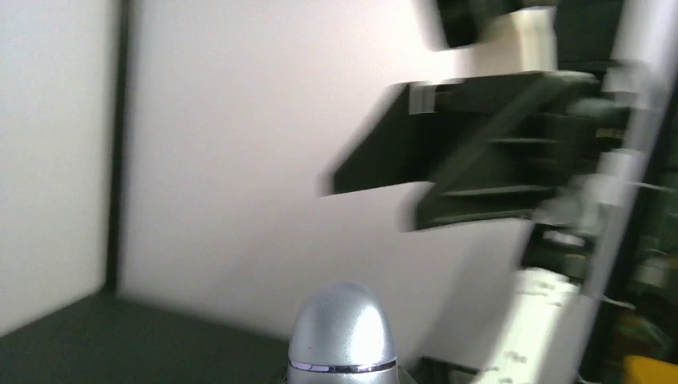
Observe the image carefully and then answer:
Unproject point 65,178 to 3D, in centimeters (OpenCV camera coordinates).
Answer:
(-53.1, -3.1, 66.2)

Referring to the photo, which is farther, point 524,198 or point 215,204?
point 215,204

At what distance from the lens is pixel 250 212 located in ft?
2.421

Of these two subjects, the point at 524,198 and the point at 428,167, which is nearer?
the point at 524,198

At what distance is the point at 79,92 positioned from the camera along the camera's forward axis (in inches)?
25.71

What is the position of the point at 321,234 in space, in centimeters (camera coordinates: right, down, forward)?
(-4.3, 8.0, 71.3)

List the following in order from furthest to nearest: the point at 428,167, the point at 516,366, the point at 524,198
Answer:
1. the point at 516,366
2. the point at 428,167
3. the point at 524,198

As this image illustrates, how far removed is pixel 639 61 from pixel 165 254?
38.62 inches

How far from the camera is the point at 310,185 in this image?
705mm

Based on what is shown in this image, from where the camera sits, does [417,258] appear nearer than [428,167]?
No

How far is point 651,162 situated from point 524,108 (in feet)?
1.968

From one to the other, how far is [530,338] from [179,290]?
715 millimetres

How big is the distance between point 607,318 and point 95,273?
3.426 ft

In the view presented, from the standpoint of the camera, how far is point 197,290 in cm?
78.7

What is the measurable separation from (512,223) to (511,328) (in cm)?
27.2

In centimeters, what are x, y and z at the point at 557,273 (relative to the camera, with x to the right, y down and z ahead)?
(27.6, 10.0, 44.1)

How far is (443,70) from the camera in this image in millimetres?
635

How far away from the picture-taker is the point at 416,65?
64.2 cm

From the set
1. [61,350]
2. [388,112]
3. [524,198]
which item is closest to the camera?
[524,198]

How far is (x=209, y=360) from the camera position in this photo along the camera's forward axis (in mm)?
595

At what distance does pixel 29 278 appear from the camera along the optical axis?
2.085 ft

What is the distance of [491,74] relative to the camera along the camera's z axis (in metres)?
0.192

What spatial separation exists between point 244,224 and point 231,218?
31mm
